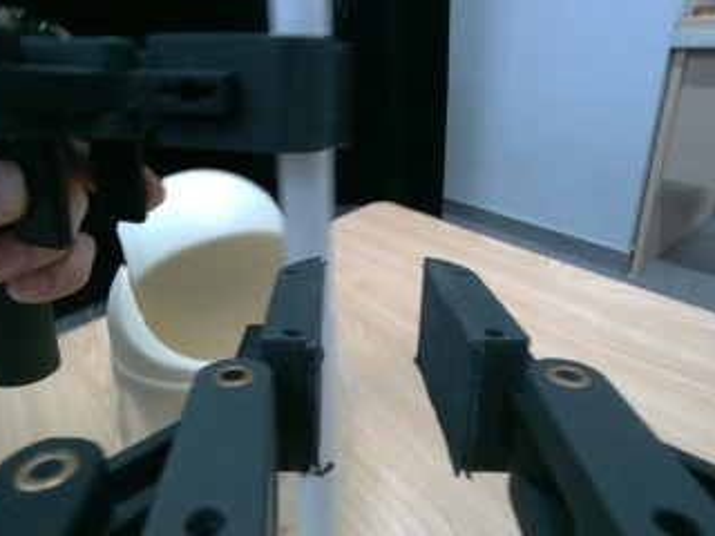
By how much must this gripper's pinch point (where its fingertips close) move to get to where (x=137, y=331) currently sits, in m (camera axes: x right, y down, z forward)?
(-0.115, 0.026, 0.129)

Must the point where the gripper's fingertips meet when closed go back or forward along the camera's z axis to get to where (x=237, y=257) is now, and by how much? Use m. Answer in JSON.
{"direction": "forward", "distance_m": 0.151}

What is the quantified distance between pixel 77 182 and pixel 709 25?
150.4 centimetres

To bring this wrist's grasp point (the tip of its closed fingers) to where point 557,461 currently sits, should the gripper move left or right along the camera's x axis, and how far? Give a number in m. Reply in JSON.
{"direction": "right", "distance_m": 0.021}

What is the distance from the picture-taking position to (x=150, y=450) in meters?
0.067

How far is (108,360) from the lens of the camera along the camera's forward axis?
19.13 inches

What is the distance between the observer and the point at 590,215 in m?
1.623

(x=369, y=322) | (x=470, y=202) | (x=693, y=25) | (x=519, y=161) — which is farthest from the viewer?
(x=470, y=202)

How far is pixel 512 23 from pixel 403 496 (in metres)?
1.577

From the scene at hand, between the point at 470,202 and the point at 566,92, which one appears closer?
the point at 566,92

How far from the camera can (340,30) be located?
5.254ft

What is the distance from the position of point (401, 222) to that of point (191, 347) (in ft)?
1.572

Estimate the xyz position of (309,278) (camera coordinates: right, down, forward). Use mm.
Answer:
(-10, 2, 99)

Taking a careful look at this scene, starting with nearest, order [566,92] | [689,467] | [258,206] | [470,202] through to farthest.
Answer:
1. [689,467]
2. [258,206]
3. [566,92]
4. [470,202]

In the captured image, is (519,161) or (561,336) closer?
(561,336)

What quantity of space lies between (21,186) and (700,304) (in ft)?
5.472

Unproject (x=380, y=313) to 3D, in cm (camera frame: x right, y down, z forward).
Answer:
(2.4, 4.8, 51.2)

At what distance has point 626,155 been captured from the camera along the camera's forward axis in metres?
1.461

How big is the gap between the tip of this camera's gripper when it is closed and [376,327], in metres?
0.384

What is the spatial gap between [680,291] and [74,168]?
1.683 metres

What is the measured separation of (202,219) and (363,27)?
58.82 inches

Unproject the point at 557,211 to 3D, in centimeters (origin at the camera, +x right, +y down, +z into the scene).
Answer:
(68.1, -19.5, 169.6)

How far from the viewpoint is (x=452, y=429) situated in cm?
8.7

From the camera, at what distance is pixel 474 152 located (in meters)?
1.836

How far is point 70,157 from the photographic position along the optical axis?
16.4 centimetres

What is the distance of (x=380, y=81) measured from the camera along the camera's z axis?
62.86 inches

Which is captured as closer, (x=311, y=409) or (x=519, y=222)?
(x=311, y=409)
